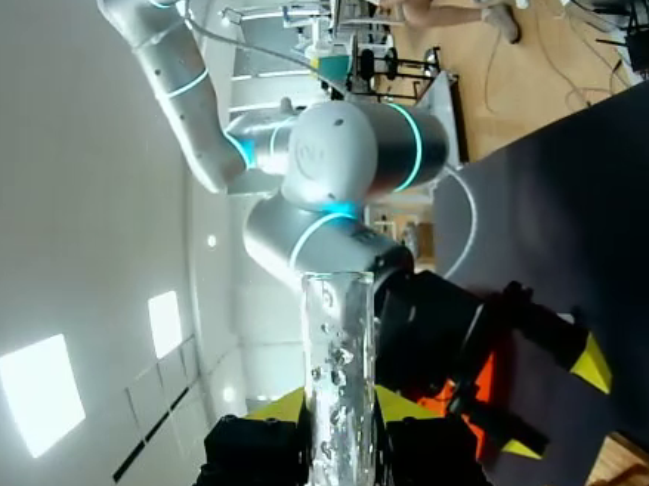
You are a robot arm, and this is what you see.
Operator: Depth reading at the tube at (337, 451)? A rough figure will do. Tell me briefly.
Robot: 9 cm or so.
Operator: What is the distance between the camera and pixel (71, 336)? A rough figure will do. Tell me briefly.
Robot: 148 cm from the camera.
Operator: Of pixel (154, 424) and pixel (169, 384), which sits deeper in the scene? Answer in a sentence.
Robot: Pixel (169, 384) lies farther out.
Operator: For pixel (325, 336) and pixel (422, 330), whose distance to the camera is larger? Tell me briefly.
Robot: pixel (422, 330)
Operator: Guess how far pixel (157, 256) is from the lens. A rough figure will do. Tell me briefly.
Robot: About 288 cm.
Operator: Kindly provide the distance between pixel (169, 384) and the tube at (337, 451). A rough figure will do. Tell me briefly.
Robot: 340 cm or so.
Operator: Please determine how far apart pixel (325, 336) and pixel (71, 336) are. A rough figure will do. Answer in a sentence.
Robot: That's roughly 222 cm.
